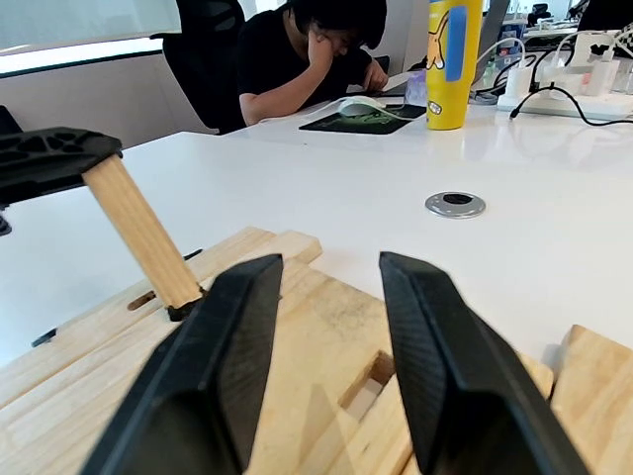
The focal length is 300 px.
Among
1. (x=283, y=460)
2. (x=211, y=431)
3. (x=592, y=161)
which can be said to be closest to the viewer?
(x=211, y=431)

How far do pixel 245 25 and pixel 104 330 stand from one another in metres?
1.057

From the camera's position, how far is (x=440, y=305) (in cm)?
6.5

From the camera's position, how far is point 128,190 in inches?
7.70

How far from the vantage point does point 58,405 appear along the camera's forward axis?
0.151 metres

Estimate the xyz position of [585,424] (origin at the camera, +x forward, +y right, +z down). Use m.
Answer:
(0.117, 0.104, 0.068)

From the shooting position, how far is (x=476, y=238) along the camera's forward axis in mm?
261

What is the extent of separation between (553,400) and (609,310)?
0.100 m

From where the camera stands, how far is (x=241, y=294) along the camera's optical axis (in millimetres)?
70

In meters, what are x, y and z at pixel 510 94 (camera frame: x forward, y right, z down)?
(0.610, 0.387, -0.320)

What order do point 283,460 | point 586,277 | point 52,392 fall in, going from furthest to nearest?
point 586,277, point 52,392, point 283,460

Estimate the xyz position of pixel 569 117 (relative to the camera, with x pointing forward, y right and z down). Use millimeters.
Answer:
(532, 443, -240)

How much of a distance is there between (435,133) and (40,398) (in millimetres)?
613

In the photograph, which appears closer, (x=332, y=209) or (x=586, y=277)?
(x=586, y=277)

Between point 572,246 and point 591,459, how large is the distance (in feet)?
0.594

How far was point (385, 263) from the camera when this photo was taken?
9.3 centimetres

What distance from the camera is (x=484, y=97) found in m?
0.715

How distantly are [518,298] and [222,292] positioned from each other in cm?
20.3

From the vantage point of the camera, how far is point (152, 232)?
19.8 cm

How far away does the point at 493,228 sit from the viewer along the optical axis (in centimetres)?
27.1

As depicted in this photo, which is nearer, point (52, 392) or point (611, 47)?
point (52, 392)

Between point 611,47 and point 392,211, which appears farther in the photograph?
point 611,47

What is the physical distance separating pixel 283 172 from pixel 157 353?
43.4cm
